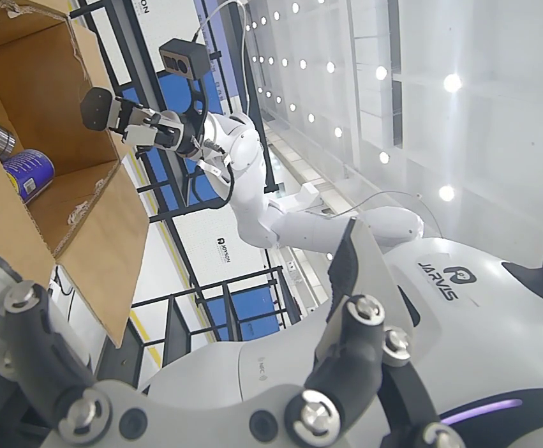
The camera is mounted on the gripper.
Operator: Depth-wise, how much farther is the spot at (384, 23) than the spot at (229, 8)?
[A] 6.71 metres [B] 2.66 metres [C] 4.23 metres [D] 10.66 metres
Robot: C
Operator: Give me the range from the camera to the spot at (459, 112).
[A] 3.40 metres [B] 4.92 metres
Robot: B
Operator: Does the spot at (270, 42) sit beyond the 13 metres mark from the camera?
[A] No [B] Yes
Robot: A
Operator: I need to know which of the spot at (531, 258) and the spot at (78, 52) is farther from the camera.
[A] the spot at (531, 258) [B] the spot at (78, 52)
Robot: A
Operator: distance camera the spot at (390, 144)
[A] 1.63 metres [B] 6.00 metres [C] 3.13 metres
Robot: B
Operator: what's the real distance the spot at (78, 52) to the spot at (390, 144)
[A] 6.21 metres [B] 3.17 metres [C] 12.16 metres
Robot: A
